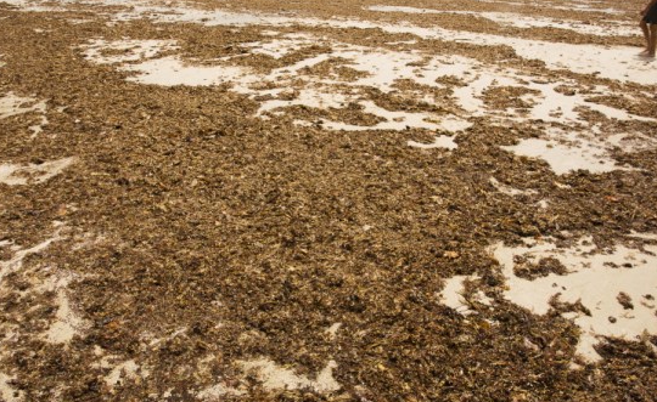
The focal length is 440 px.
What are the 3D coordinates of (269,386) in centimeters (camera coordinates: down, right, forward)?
(112, -36, 268)

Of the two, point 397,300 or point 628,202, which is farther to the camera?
point 628,202

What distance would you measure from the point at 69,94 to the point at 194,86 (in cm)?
205

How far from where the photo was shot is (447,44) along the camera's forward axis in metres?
11.1

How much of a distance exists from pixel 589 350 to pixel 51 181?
5.29m

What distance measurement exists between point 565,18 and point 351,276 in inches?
639

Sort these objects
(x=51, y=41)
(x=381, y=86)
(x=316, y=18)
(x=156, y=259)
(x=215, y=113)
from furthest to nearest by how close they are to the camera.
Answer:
1. (x=316, y=18)
2. (x=51, y=41)
3. (x=381, y=86)
4. (x=215, y=113)
5. (x=156, y=259)

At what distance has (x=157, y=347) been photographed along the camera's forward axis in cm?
290

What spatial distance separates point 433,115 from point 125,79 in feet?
19.0

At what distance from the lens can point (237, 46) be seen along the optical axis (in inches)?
419

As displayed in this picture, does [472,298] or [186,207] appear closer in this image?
[472,298]

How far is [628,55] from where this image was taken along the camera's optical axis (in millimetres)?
10307

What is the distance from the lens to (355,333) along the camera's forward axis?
9.96 feet

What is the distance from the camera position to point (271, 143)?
574cm

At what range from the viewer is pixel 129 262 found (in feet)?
11.9

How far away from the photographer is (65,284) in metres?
3.41

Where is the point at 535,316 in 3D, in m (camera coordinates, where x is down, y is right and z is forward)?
(0.84, 1.51, 3.22)

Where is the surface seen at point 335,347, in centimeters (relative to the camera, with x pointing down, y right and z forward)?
(97, 4, 293)

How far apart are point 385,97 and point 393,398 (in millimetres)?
5640

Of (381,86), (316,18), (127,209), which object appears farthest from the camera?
(316,18)

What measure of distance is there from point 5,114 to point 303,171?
16.3 feet

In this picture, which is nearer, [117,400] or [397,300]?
[117,400]

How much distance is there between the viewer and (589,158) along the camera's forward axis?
552 centimetres
